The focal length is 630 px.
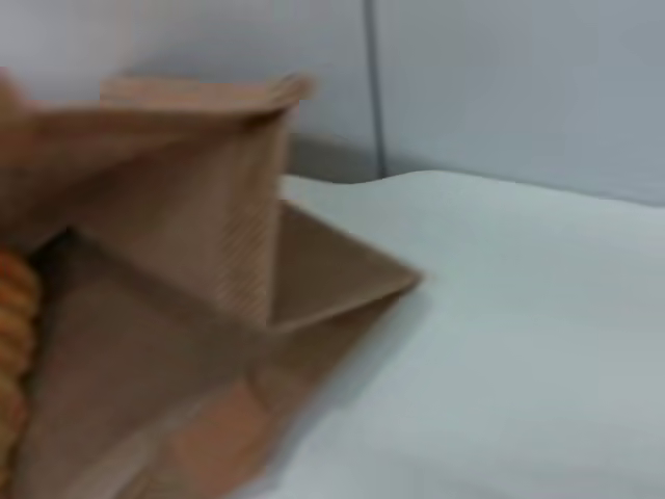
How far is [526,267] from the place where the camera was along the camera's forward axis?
296 mm

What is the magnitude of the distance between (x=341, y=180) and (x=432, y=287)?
0.113 m

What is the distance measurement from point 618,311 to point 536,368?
46 millimetres

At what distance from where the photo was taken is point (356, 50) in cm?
30.7

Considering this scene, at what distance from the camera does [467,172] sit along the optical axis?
13.38 inches

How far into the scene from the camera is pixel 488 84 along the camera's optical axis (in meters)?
0.294

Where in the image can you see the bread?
[11,343]

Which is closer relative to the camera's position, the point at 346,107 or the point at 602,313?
the point at 602,313

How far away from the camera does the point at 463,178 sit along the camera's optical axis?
33.9 cm

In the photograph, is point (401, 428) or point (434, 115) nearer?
point (401, 428)

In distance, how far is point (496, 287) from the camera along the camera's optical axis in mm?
292

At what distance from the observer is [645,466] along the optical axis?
23.2cm

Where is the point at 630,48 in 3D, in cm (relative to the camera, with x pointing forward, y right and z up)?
(25.5, 11.6, 8.1)

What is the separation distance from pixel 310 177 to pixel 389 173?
57 millimetres

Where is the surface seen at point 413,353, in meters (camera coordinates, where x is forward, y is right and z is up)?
(0.277, 0.032, -0.045)

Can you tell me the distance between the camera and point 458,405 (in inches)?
10.19

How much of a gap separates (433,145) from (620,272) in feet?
0.368

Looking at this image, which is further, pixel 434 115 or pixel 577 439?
pixel 434 115
